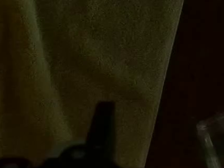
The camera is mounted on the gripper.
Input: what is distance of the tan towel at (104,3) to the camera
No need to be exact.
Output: 52 cm
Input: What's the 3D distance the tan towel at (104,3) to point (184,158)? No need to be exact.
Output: 26 cm
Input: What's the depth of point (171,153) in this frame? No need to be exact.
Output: 57 cm
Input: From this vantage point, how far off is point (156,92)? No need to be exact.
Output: 55 cm
